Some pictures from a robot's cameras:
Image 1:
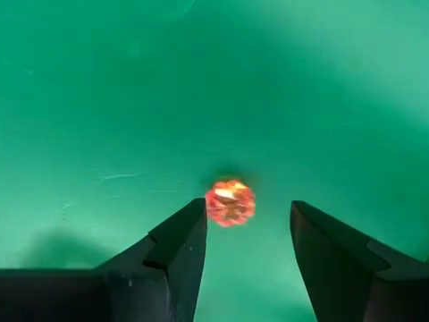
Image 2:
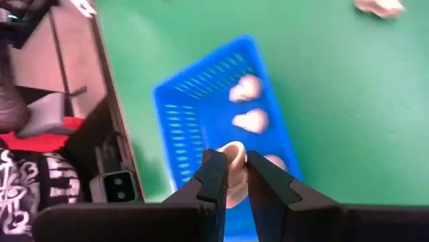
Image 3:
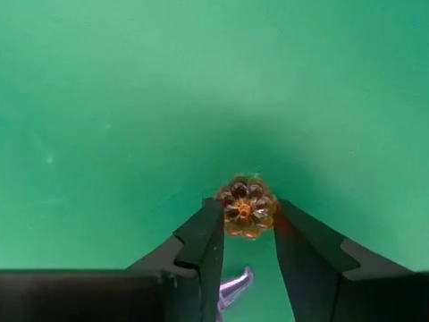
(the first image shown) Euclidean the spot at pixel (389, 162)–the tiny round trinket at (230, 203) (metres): 0.082
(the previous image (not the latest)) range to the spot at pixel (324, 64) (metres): 0.193
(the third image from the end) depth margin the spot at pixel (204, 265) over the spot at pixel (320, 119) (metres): 0.041
